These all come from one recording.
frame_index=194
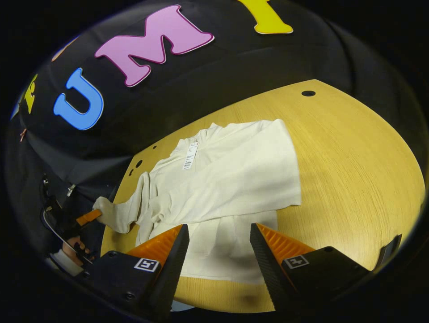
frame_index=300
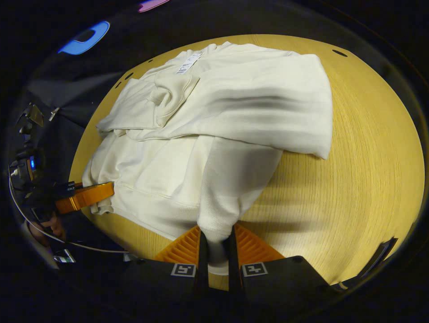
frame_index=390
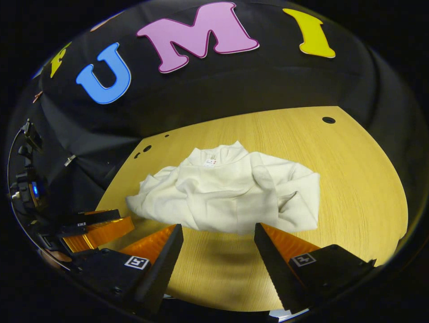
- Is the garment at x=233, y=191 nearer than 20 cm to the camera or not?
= no
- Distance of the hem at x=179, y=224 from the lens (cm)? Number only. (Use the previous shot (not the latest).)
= 15.1
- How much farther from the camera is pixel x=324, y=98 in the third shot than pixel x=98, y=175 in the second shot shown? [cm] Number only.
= 25.0
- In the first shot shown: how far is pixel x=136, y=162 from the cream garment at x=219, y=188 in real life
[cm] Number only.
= 62.0
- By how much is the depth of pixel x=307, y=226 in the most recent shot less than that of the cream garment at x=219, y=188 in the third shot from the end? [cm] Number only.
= 10.1
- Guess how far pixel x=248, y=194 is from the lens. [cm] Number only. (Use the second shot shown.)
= 13.8
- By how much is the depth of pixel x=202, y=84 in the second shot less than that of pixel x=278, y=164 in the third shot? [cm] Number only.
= 12.3
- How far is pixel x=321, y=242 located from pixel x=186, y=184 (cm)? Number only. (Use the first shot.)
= 34.3
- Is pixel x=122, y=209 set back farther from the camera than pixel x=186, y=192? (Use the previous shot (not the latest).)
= yes
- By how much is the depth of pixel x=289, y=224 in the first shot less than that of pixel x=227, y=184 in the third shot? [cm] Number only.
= 17.2
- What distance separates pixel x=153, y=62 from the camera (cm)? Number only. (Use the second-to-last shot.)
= 42.4
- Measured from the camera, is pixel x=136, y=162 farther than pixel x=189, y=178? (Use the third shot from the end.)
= yes
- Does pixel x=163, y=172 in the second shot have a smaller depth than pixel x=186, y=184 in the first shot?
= yes
